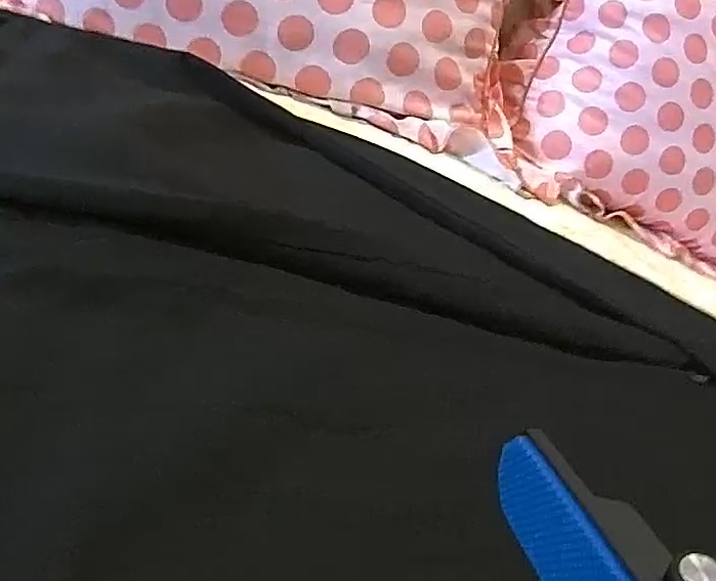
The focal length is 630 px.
The distance between the lens and the pants @ (x=91, y=315) is 19.4 centimeters.
The distance from the camera to the spot at pixel (x=290, y=152) exceeds that to the spot at pixel (x=233, y=440) by 16.8 centimeters.
From the viewpoint of this photo, the spot at pixel (x=77, y=533) is 13.5 centimeters away.
Of the spot at pixel (x=491, y=372) and the spot at pixel (x=179, y=98), the camera is farther from the spot at pixel (x=179, y=98).
From where the picture was taken, the spot at pixel (x=42, y=496) is about 13.8 centimeters away.
As the crow flies, the spot at pixel (x=42, y=496) to the pants @ (x=91, y=315) is 7.3 centimeters.
From the spot at pixel (x=426, y=179) to the spot at pixel (x=233, y=440) it is 21.5 centimeters.
Seen from the camera, the spot at pixel (x=426, y=179) lies at a depth of 35.2 centimeters.
